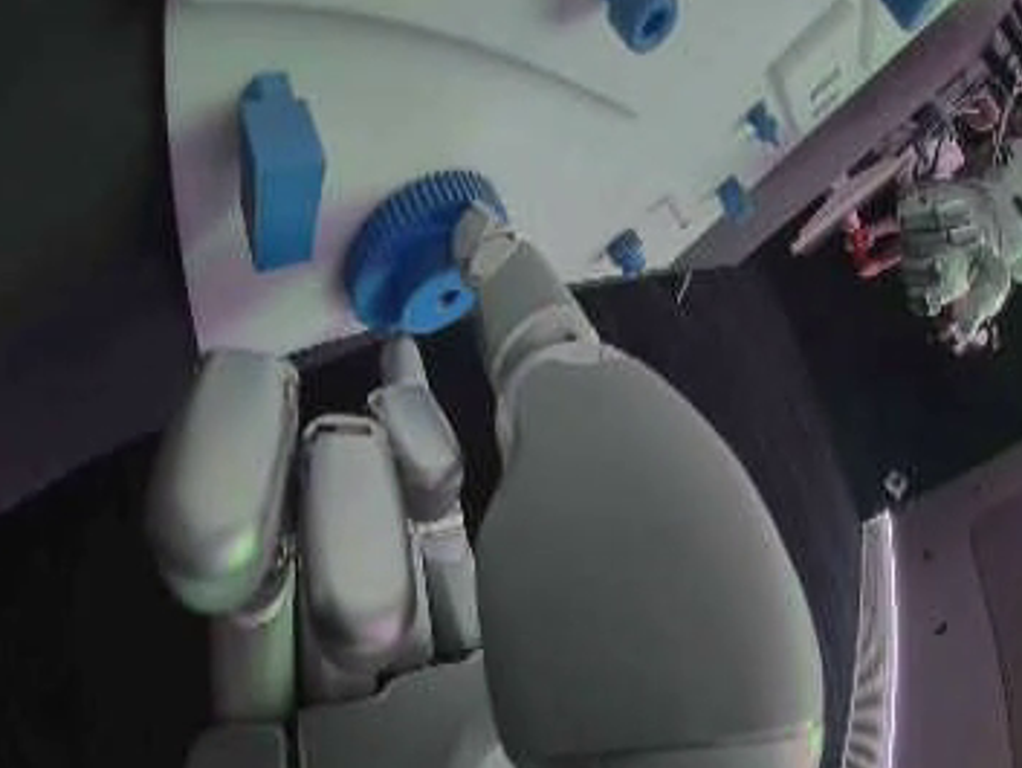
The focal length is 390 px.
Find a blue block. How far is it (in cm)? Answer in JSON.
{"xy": [276, 169], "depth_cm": 4.9}
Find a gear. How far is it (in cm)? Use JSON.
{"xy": [415, 256], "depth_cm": 11.1}
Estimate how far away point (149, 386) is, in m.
0.106
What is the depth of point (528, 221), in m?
0.158
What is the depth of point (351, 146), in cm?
8.1
